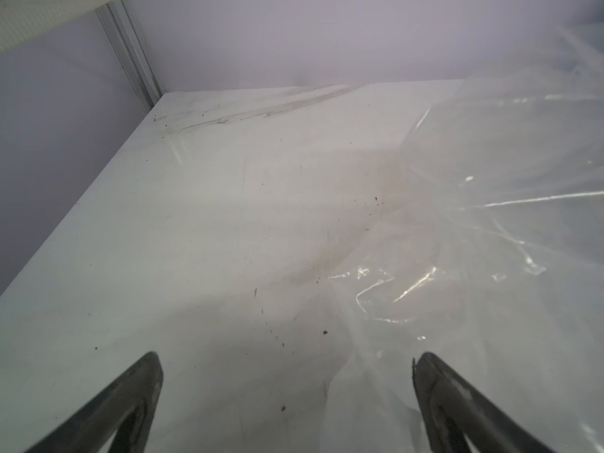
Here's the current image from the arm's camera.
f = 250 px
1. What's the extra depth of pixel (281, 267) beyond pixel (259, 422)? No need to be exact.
0.06m.
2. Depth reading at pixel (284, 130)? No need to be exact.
0.31m.
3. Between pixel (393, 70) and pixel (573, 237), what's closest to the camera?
Pixel (573, 237).
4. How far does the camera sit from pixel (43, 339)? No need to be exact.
0.17m.
